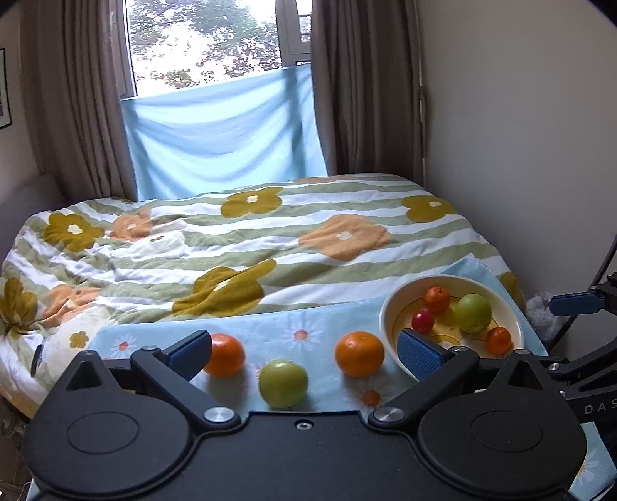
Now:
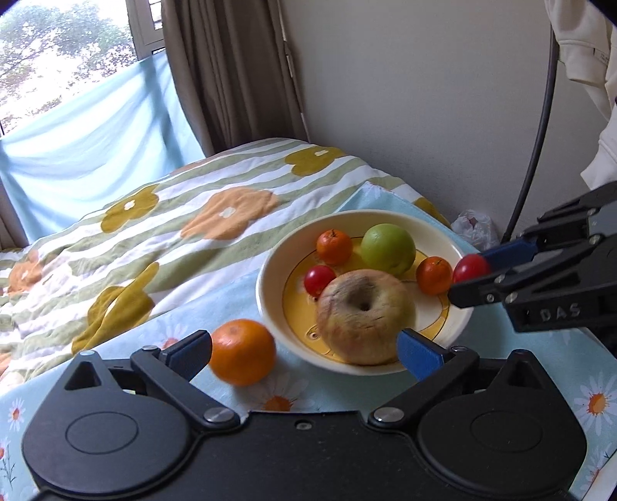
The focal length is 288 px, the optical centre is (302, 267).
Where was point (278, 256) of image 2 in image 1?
[397, 295]
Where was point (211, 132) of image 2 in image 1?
[338, 153]
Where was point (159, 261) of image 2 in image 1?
[276, 260]
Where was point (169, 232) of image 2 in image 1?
[288, 236]
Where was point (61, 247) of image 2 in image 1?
[176, 215]
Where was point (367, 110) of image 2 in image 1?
[483, 175]
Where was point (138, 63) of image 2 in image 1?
[281, 69]
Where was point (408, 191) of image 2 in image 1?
[500, 263]
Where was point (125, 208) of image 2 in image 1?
[248, 200]
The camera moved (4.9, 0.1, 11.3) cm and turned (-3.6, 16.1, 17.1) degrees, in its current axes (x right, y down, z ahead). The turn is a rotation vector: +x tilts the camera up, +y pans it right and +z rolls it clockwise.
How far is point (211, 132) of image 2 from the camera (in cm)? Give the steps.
In image 1: (338, 153)
Lens distortion: too large to triangulate
Depth ≈ 128.9 cm
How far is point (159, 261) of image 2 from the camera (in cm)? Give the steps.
In image 1: (276, 260)
Lens distortion: too large to triangulate
Depth ≈ 64.5 cm
